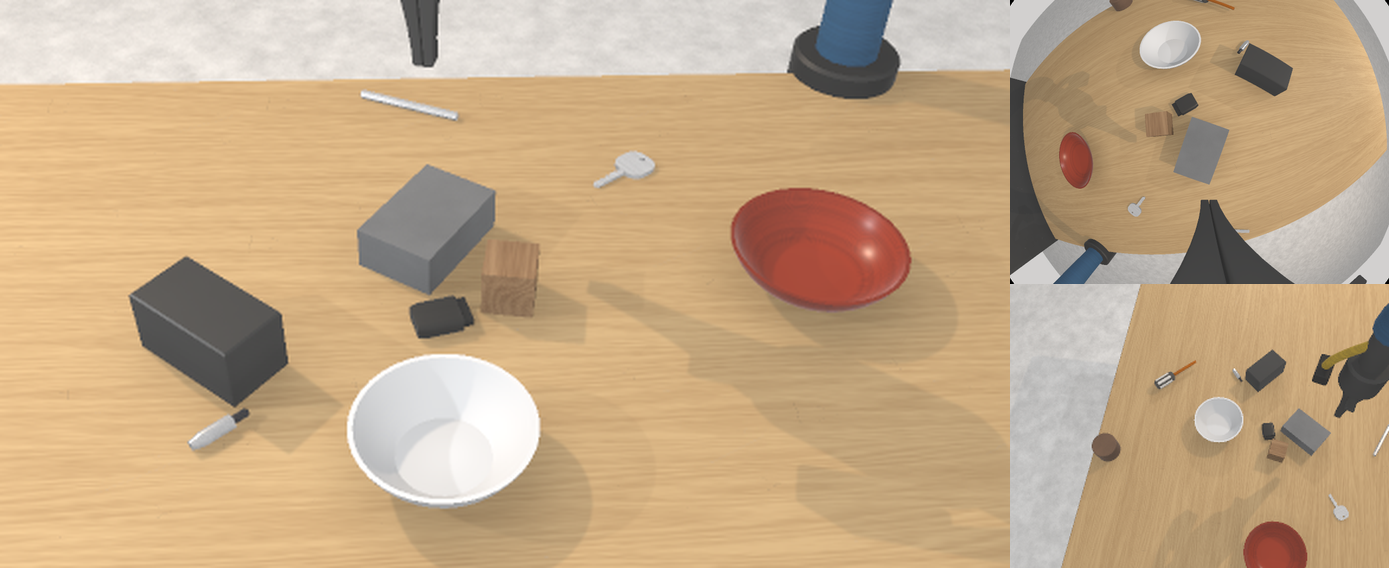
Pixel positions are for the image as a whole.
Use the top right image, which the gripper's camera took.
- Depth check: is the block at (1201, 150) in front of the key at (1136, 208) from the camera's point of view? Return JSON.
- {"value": true}
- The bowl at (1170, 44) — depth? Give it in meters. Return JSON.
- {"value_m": 0.227}
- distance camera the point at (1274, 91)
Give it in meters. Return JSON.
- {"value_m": 0.212}
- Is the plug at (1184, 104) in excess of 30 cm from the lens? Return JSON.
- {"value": false}
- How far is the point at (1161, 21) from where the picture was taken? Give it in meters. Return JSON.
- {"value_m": 0.229}
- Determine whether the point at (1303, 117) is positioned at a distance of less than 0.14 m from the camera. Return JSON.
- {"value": false}
